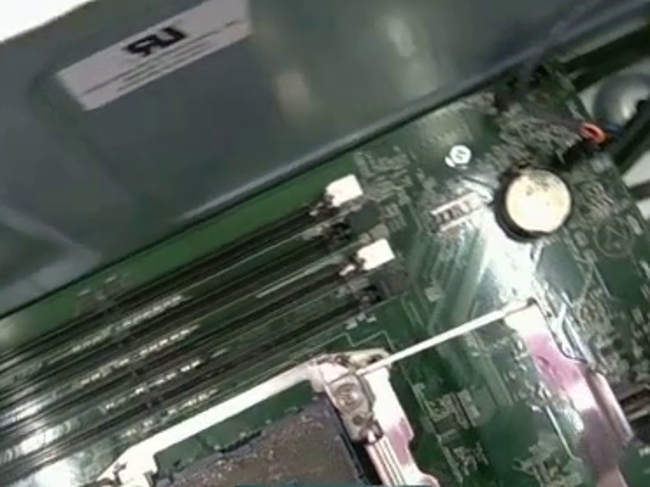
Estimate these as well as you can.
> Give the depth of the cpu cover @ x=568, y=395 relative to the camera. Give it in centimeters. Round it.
Approximately 21cm.
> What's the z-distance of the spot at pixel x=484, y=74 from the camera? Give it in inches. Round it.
Approximately 9in.
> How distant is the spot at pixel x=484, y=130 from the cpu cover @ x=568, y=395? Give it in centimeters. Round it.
Approximately 9cm.
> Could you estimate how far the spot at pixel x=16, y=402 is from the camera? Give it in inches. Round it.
Approximately 8in.
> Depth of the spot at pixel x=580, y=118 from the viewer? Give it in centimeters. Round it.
Approximately 23cm.
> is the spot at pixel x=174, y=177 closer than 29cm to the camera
Yes.
